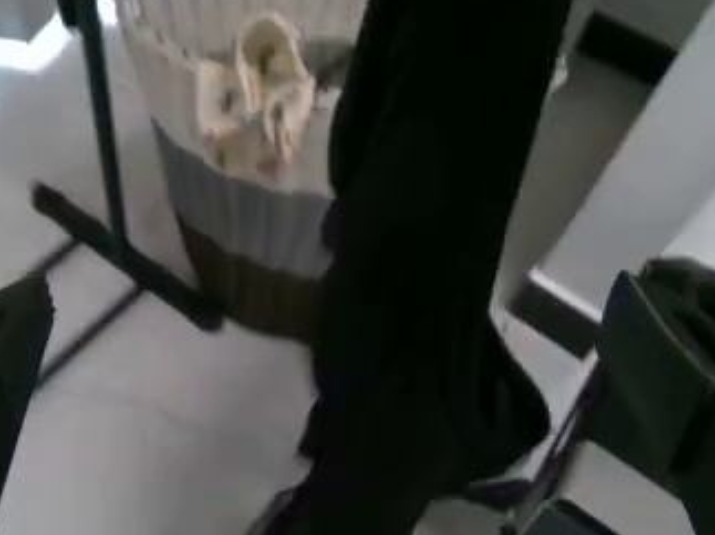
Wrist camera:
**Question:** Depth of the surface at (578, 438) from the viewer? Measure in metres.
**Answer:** 0.525 m, roughly.

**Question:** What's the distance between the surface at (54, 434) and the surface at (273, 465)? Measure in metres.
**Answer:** ~0.309 m

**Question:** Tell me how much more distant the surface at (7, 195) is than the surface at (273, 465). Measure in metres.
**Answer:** Roughly 0.190 m.

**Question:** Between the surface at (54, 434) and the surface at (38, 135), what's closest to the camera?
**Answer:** The surface at (54, 434), I think.

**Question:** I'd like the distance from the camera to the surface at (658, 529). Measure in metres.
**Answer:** I'd estimate 0.491 m.

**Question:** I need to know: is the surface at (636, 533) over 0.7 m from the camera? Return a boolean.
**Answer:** false

